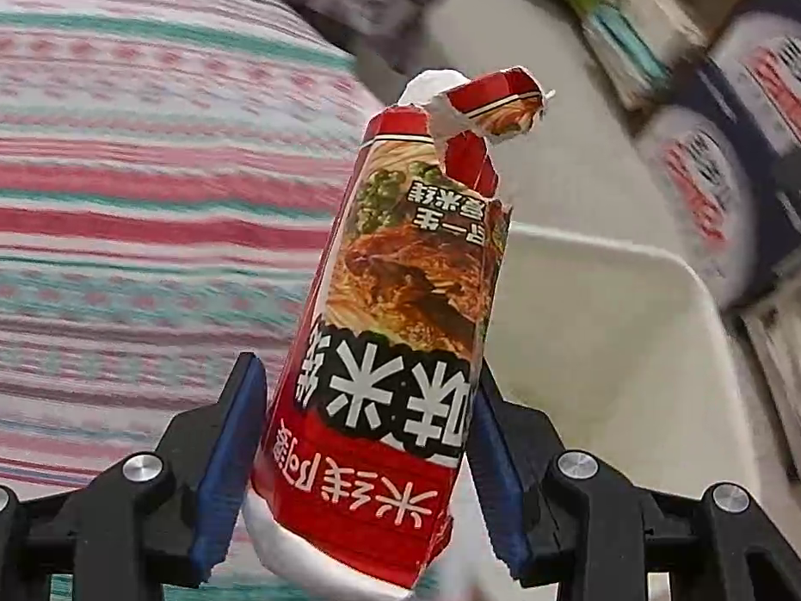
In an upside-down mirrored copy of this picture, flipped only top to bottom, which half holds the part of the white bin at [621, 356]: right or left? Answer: right
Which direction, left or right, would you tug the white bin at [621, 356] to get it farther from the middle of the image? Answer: right
